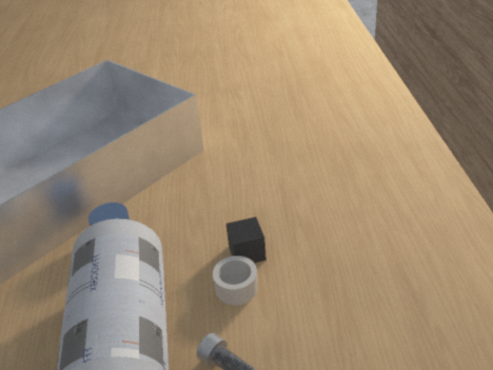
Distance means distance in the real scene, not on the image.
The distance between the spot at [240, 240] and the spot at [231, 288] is 4.0 cm.
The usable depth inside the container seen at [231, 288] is 1.5 cm.
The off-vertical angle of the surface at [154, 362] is 32 deg.
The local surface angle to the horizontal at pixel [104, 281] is 0 deg.
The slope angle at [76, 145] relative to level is 0 deg.
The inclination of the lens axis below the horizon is 38 deg.
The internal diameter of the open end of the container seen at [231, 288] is 2.3 cm.
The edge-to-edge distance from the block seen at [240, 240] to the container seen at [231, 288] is 0.4 cm.
